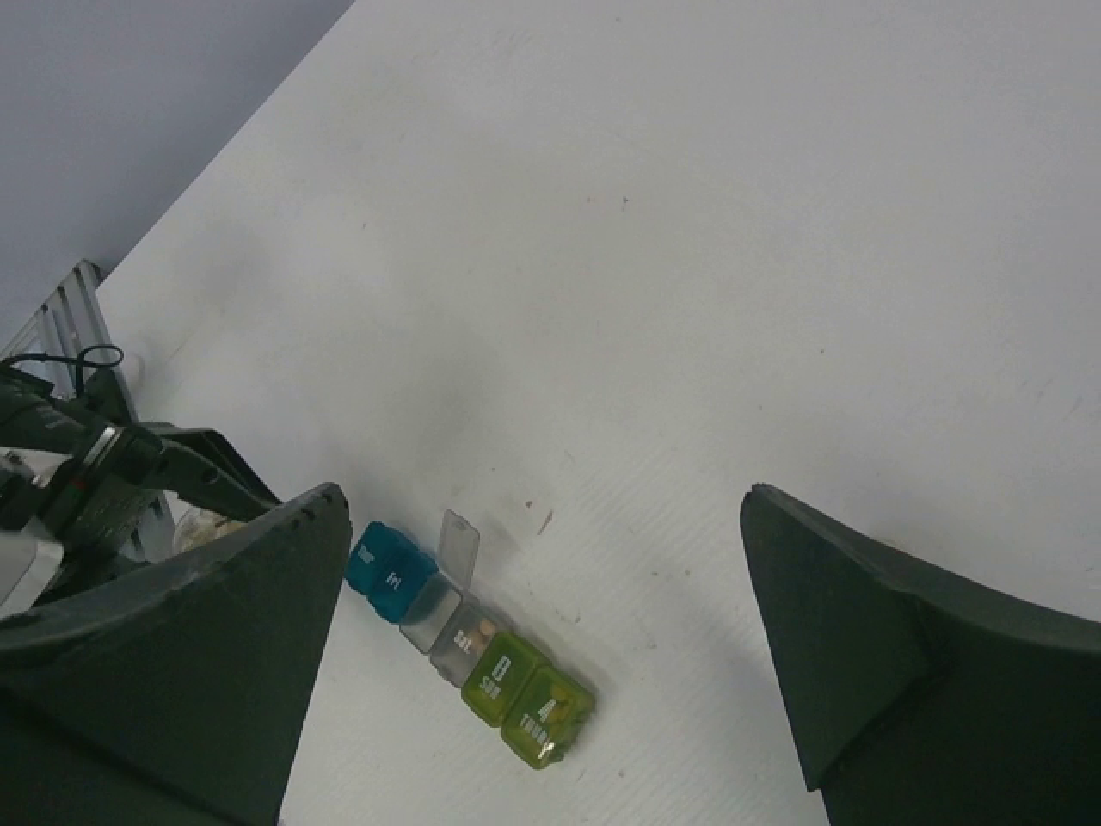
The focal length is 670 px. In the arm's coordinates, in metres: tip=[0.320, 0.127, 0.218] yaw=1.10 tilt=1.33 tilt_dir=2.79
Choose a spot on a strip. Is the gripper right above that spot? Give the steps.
Strip: pixel (473, 634)
Going straight down, the gripper lands at: (739, 614)
Gap right in the picture ≈ -0.133 m
Gap up in the picture ≈ -0.005 m
Picture right, in the arm's axes = (cos(yaw), sin(yaw)) = (cos(1.10), sin(1.10)) = (0.454, 0.891)
Picture up, in the arm's axes = (-sin(yaw), cos(yaw)) = (-0.891, 0.454)
Move = gap right · picture right + gap up · picture up = -0.133 · (0.454, 0.891) + (-0.005) · (-0.891, 0.454) = (-0.056, -0.121) m
Target = tip + move = (0.320, 0.127) + (-0.056, -0.121) = (0.264, 0.006) m
Distance to move = √((-0.056)² + (-0.121)²) = 0.133 m
Lined up (within 0.02 m)? 0.133 ≥ 0.02, so no
